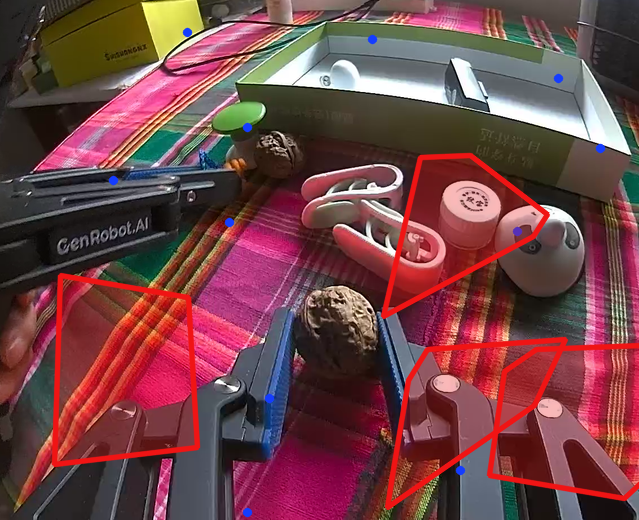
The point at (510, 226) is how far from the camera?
~128 millimetres
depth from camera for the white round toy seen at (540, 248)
~119 millimetres
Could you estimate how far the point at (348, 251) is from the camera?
~145 millimetres
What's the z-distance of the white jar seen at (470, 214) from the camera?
~132 millimetres
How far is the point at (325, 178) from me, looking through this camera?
~161 millimetres
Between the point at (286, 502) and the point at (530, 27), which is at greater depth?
the point at (530, 27)
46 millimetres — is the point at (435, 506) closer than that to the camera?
no
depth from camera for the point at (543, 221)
~119 millimetres
